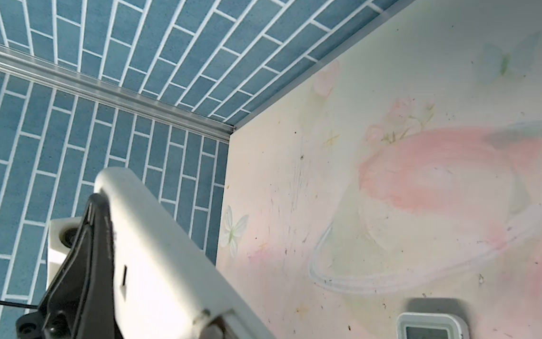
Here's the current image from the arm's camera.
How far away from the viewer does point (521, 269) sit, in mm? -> 254mm.
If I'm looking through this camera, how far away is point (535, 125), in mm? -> 275mm.
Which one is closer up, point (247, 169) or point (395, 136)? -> Point (395, 136).
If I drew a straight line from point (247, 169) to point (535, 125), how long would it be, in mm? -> 449mm.
